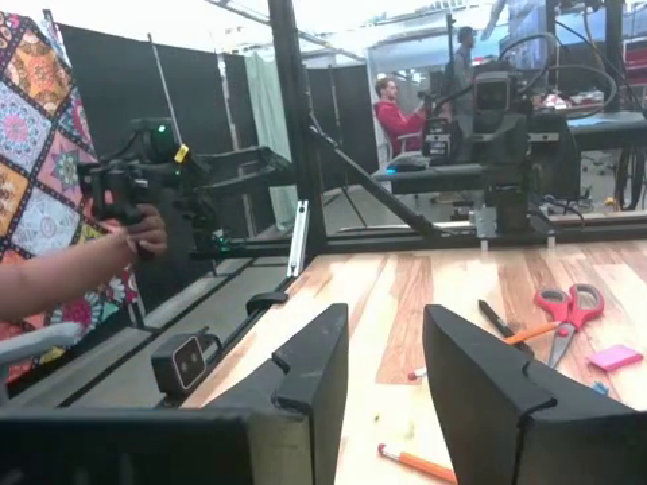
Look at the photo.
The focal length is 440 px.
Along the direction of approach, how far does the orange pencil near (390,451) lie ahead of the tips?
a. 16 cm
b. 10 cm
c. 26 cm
a
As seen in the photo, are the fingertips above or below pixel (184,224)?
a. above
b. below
b
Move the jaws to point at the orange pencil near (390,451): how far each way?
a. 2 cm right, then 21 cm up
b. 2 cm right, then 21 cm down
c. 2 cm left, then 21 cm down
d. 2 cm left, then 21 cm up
b
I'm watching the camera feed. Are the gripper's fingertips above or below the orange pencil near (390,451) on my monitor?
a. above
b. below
a
